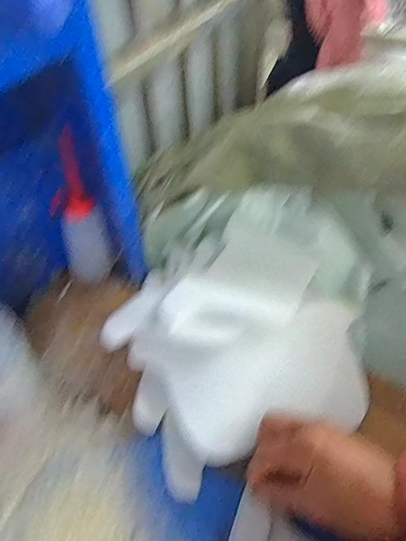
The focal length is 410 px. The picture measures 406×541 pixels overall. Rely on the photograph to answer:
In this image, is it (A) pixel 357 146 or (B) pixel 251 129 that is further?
(B) pixel 251 129

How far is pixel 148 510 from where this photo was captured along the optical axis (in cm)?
37.4

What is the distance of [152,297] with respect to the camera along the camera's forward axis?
18.48 inches

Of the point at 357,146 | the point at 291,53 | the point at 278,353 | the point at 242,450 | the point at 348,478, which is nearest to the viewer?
the point at 348,478

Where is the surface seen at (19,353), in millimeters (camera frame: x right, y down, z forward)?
(-179, 81, 398)

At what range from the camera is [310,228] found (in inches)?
23.34

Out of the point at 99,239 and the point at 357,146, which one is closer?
the point at 357,146

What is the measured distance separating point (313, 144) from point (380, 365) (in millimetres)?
337

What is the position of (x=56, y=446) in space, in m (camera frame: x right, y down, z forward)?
(-0.150, 0.180, 0.417)

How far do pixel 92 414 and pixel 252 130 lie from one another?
37.8 centimetres

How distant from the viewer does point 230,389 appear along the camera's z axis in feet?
1.290

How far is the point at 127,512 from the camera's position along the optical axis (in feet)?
1.221

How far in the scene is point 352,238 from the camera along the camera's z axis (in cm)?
60.0

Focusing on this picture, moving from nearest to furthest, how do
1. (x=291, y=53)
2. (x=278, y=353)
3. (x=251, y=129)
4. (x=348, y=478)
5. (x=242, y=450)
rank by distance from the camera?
(x=348, y=478) < (x=242, y=450) < (x=278, y=353) < (x=251, y=129) < (x=291, y=53)

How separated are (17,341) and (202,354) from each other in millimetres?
182

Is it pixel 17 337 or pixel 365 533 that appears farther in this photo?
pixel 17 337

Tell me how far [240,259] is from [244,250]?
1.7cm

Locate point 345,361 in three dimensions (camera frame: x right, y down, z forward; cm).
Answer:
(14.9, 9.5, 42.6)

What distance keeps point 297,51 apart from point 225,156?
108.0 centimetres

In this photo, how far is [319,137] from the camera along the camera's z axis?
474 mm

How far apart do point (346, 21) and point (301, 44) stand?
17.1 centimetres

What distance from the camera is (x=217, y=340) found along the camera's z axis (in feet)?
1.353

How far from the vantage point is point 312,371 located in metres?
0.411
